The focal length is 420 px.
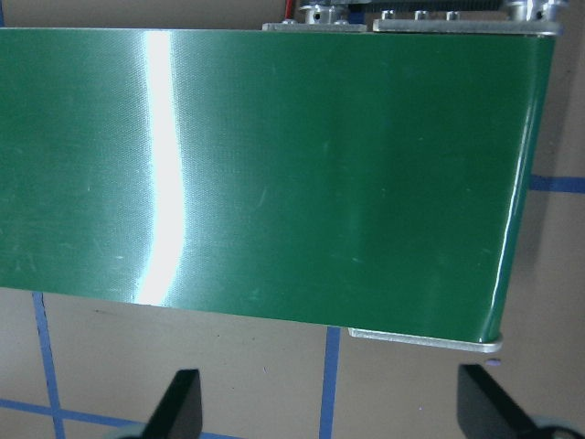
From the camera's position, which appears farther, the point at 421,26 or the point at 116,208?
the point at 116,208

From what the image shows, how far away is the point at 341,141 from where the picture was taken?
8.20 inches

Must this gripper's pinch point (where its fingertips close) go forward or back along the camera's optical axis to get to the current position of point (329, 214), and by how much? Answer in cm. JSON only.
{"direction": "forward", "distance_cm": 5.9}

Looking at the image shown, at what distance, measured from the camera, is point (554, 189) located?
0.262 metres

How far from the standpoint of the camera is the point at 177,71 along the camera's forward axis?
211 mm

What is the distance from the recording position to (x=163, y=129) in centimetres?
22.1

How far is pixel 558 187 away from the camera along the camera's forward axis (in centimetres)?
26.2

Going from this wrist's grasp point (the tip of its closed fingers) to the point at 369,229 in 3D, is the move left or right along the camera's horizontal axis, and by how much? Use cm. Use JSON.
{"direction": "right", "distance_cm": 2.6}

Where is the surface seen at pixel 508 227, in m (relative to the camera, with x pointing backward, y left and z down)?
(-0.208, -0.104, 0.005)

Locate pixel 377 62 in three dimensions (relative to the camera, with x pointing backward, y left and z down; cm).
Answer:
(-19.6, -3.7, -7.1)

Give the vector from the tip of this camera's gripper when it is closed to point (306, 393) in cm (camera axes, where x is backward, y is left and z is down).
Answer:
(-17.5, 0.4, 8.0)

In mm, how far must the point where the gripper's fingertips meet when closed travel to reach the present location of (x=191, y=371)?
50

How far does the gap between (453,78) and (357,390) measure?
0.240m

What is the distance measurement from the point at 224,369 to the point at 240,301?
0.430ft

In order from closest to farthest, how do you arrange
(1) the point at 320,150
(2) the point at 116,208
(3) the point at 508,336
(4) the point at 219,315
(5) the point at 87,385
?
1. (1) the point at 320,150
2. (2) the point at 116,208
3. (3) the point at 508,336
4. (4) the point at 219,315
5. (5) the point at 87,385

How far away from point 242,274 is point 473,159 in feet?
0.435

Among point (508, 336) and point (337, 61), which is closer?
point (337, 61)

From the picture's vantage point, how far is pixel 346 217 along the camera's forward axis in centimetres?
21.8

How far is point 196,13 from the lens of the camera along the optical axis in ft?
0.870

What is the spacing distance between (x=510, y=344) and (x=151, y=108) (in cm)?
27.9

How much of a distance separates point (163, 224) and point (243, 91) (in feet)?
0.280

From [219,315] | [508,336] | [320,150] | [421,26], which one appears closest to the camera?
[421,26]

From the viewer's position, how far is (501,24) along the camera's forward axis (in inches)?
7.24

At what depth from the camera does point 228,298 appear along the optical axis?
23.8 cm

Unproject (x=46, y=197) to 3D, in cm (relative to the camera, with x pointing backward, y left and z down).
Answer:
(-24.2, 14.4, -1.1)

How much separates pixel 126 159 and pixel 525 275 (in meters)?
0.259

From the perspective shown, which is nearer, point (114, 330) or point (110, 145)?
point (110, 145)
